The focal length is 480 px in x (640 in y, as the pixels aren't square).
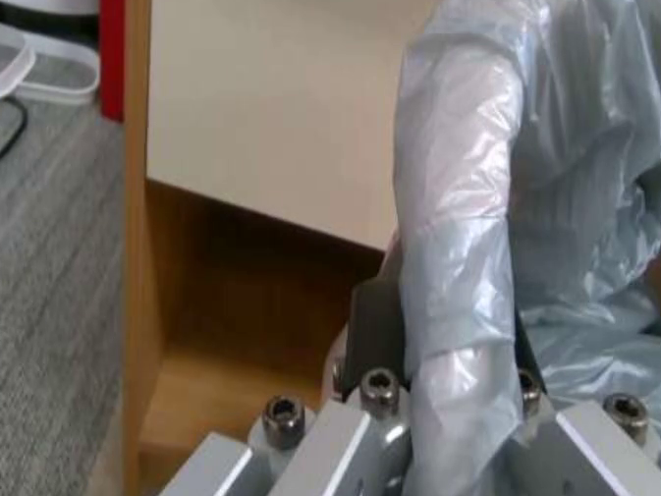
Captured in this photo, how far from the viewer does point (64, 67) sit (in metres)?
0.869

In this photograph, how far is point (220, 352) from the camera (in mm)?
502

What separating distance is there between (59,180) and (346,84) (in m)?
0.580

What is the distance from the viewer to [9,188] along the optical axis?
668 mm

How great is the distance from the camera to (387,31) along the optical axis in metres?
0.251

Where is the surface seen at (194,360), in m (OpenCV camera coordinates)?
(-0.132, 0.084, 0.486)

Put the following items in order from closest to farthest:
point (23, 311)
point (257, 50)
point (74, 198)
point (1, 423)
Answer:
point (257, 50) → point (1, 423) → point (23, 311) → point (74, 198)

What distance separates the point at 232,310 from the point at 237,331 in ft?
0.078

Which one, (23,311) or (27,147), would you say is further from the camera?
(27,147)

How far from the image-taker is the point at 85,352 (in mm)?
546

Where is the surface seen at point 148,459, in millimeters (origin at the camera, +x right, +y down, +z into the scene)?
(-160, 140, 438)

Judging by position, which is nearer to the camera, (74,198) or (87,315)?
(87,315)

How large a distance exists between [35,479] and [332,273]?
1.125 feet

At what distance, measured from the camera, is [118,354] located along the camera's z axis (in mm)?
555

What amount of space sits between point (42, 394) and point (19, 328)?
0.076 metres

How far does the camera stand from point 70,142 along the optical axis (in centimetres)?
75.8

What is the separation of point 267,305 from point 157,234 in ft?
0.703

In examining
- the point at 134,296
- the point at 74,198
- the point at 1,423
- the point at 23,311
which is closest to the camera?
the point at 134,296

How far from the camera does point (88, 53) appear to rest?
893mm

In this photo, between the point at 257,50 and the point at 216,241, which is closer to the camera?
the point at 257,50

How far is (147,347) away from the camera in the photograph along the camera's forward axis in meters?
0.401

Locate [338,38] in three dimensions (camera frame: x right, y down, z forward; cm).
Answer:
(0.5, -8.2, 25.4)

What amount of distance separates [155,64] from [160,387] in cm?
26.3
